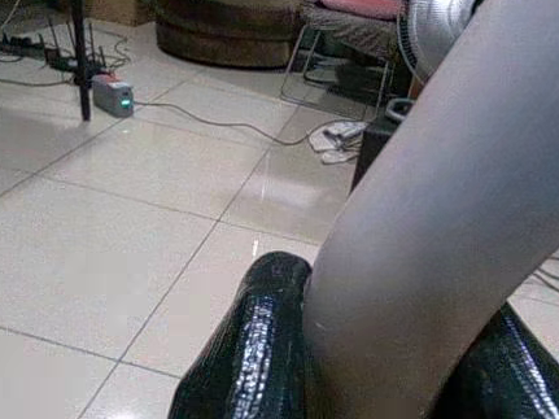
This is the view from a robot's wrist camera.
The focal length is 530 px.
Operator: The spot at pixel 118,384 and the spot at pixel 357,196: which is further from the camera?
Robot: spot at pixel 118,384
Operator: Tell me if the spot at pixel 131,411 is farther away than the spot at pixel 378,324. Return a boolean.
Robot: True
Operator: Is the spot at pixel 23,387 out past 0.6m from the camera? Return a boolean.
Robot: True
Operator: depth of the spot at pixel 439,27
(Unit: metres) Leave out the unit.
Robot: 1.211
